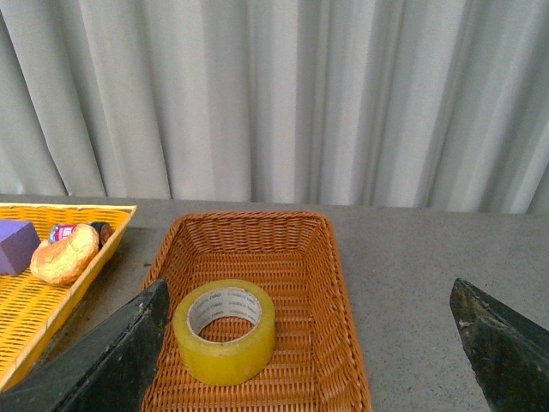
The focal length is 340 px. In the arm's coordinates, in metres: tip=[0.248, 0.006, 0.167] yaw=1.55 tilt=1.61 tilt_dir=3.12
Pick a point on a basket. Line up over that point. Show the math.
Basket: pixel (334, 318)
Spot straight below the gripper: below the picture
Offset right in the picture ≈ 0.054 m
Offset up in the picture ≈ 0.206 m
Picture right, in the arm's axes = (cos(yaw), sin(yaw)) = (cos(1.55), sin(1.55)) = (0.021, 1.000)
Picture up, in the arm's axes = (-sin(yaw), cos(yaw)) = (-1.000, 0.021)
Move = offset right · picture right + offset up · picture up = 0.054 · (0.021, 1.000) + 0.206 · (-1.000, 0.021) = (-0.205, 0.058) m
Target = tip + move = (0.248, 0.006) + (-0.205, 0.058) = (0.043, 0.064) m
Length of the move = √((-0.205)² + 0.058²) = 0.213 m
Lined up before moving (within 0.02 m)? 0.213 ≥ 0.02, so no
